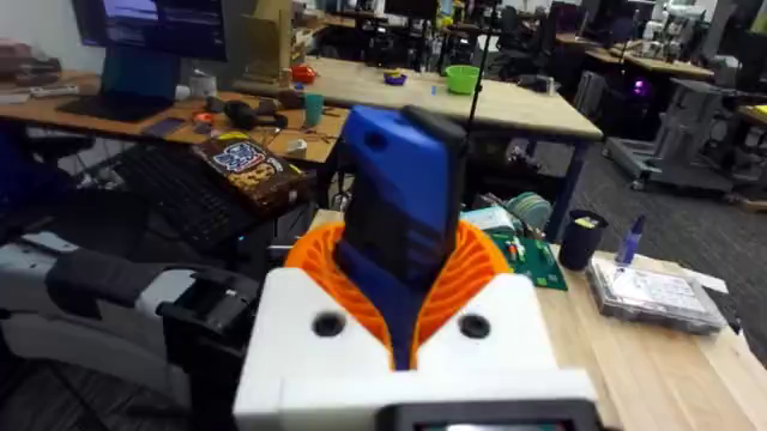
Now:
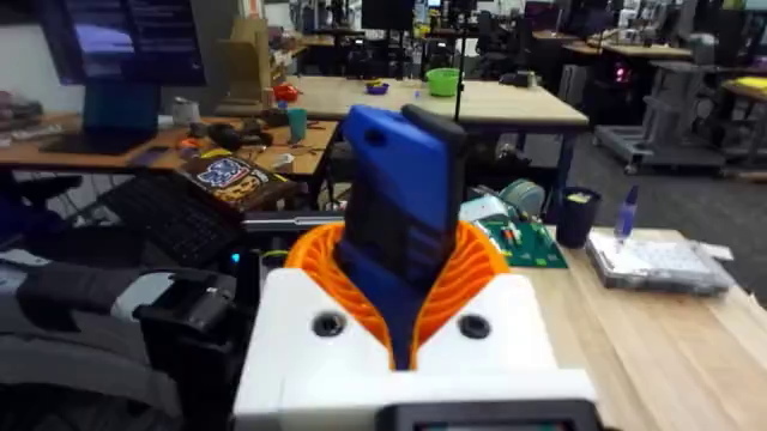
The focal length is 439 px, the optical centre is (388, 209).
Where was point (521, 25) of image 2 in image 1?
[545, 26]
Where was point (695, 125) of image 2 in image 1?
[707, 146]
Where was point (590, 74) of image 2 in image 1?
[608, 84]
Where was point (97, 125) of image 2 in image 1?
[115, 89]
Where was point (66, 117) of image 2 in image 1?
[84, 78]
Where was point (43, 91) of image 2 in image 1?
[63, 49]
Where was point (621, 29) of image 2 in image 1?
[645, 41]
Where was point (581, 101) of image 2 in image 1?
[596, 110]
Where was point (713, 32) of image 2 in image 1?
[738, 56]
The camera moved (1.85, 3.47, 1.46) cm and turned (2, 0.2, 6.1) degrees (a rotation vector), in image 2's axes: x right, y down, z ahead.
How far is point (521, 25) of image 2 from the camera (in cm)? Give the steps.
Match in image 1: (545, 26)
Lens distortion: small
Without the rotation = (545, 26) rotated by (-2, -0.2, -6.1) degrees = (522, 29)
Shift in y = 29 - 25 = 4 px, too small to triangulate
Depth by eye ≈ 541.0 cm
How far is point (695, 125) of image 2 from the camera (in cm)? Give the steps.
Match in image 1: (707, 146)
Lens distortion: small
Without the rotation = (707, 146) rotated by (-2, -0.2, -6.1) degrees = (695, 129)
Shift in y = 129 - 125 = 4 px, too small to triangulate
Depth by eye ≈ 416.5 cm
